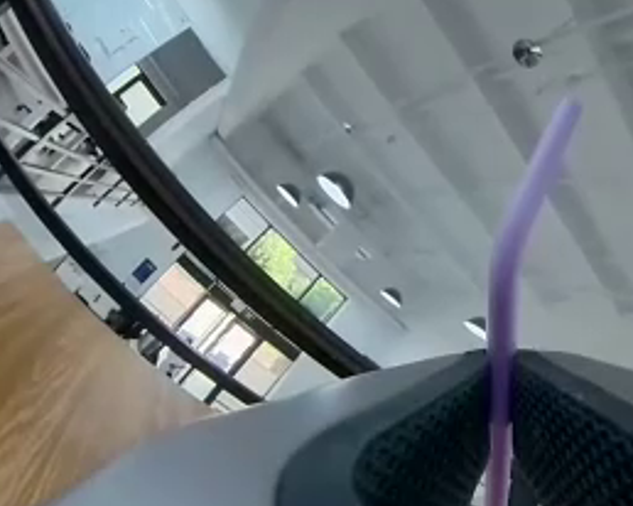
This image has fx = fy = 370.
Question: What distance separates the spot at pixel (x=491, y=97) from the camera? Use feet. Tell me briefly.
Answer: About 10.7 feet.

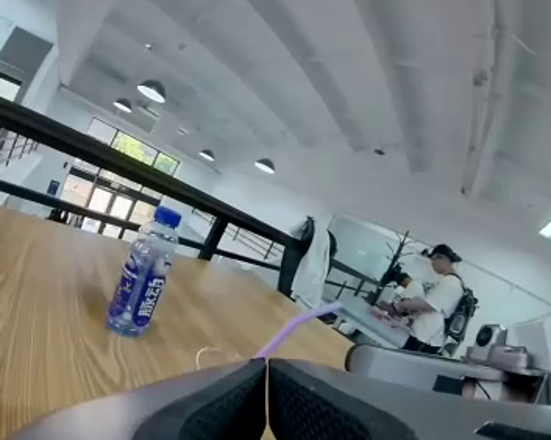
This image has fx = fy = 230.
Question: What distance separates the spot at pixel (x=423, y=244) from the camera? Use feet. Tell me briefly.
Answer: About 14.9 feet.

